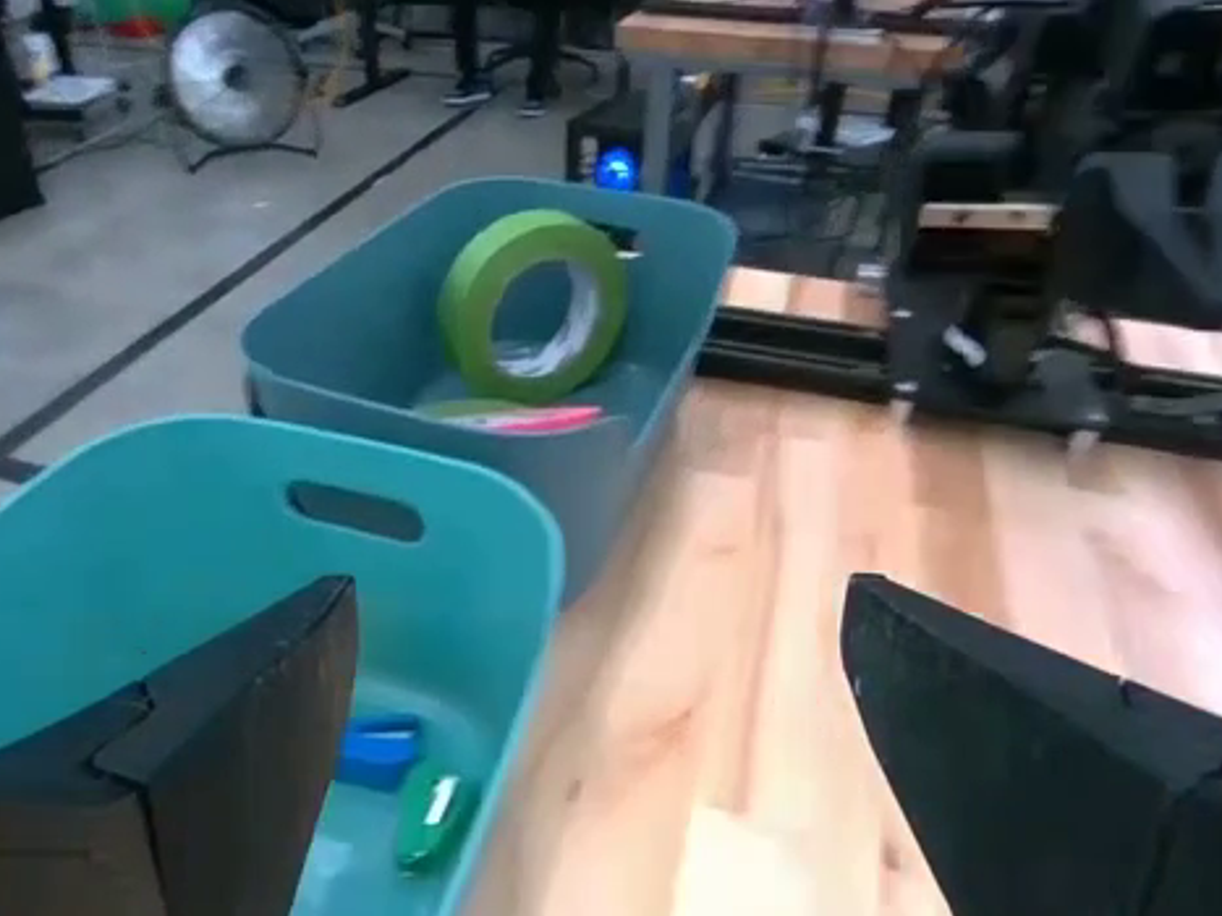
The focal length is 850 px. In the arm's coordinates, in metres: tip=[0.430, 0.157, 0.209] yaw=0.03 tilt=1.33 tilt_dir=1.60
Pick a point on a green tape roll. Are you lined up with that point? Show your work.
Green tape roll: at (537, 236)
Going straight down, the gripper lands: below the image
Gap right in the image ~ -0.006 m
Gap up in the image ~ 0.390 m
Image right, in the arm's axes = (cos(yaw), sin(yaw)) = (cos(0.03), sin(0.03)) = (1.000, 0.030)
Image up, in the arm's axes = (-sin(yaw), cos(yaw)) = (-0.030, 1.000)
Move = gap right * image right + gap up * image up = -0.006 * (1.000, 0.030) + 0.390 * (-0.030, 1.000) = (-0.018, 0.390) m
New position = tip + move = (0.430, 0.157) + (-0.018, 0.390) = (0.412, 0.547) m
Length of the move = sqrt((-0.018)**2 + 0.390**2) = 0.390 m
Lined up (within 0.02 m)? 0.390 >= 0.02, so no
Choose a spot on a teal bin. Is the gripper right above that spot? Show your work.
Teal bin: at (153, 537)
Going straight down, the gripper lands: below the image
Gap right in the image ~ -0.161 m
Gap up in the image ~ 0.181 m
Image right, in the arm's axes = (cos(yaw), sin(yaw)) = (cos(0.03), sin(0.03)) = (1.000, 0.030)
Image up, in the arm's axes = (-sin(yaw), cos(yaw)) = (-0.030, 1.000)
Move = gap right * image right + gap up * image up = -0.161 * (1.000, 0.030) + 0.181 * (-0.030, 1.000) = (-0.166, 0.176) m
New position = tip + move = (0.430, 0.157) + (-0.166, 0.176) = (0.264, 0.333) m
Length of the move = sqrt((-0.166)**2 + 0.176**2) = 0.242 m
Lined up (within 0.02 m)? 0.242 >= 0.02, so no
